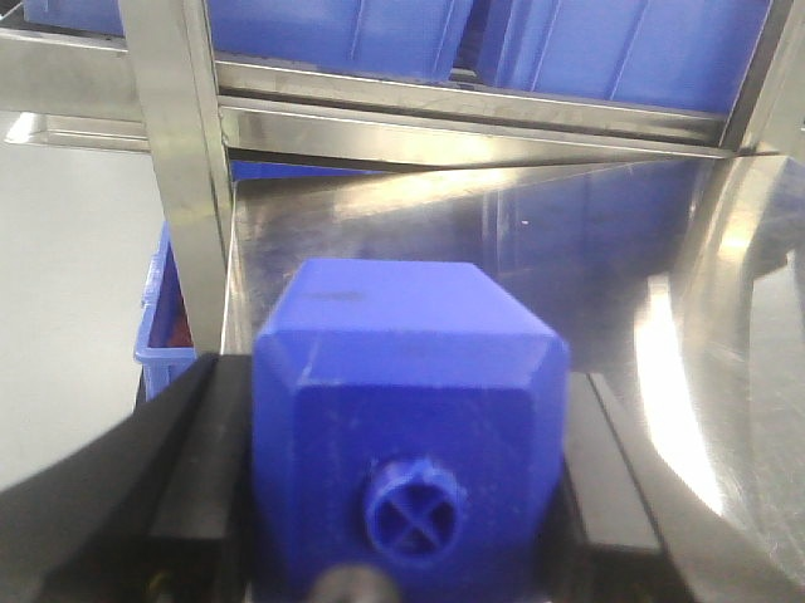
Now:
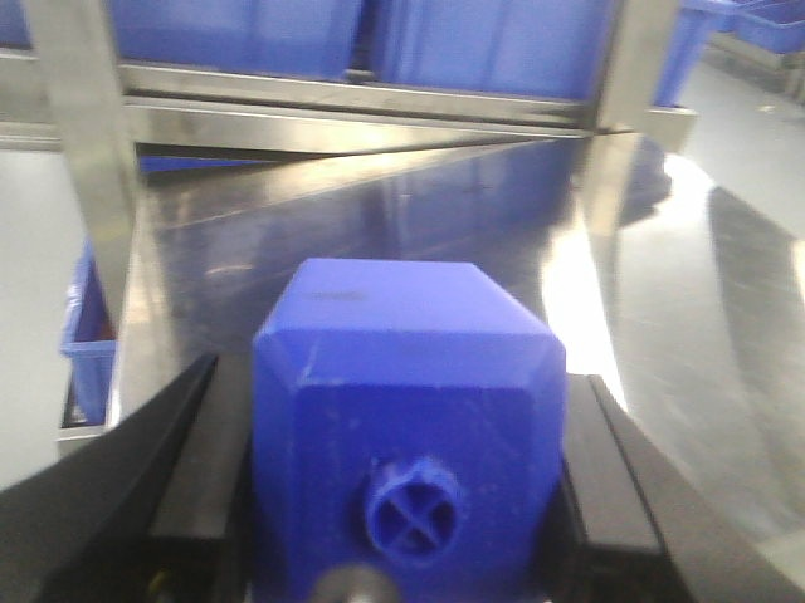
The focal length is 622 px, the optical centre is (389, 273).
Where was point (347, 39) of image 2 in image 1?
[458, 37]
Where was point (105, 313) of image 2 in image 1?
[183, 319]
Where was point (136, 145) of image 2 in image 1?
[229, 150]
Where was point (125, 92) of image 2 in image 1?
[219, 91]
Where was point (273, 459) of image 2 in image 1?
on the gripper
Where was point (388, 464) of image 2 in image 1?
moved
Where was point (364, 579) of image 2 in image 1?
moved
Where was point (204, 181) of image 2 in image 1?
[297, 192]
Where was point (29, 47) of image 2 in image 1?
[122, 37]
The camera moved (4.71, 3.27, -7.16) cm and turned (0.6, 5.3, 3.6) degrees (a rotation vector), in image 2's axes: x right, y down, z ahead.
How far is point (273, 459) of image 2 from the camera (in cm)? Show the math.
Match in image 1: it moves with the camera, so can't triangulate
Estimated depth: about 7.9 cm
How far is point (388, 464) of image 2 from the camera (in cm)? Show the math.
Match in image 1: it moved, so can't triangulate
Estimated depth: about 7.6 cm
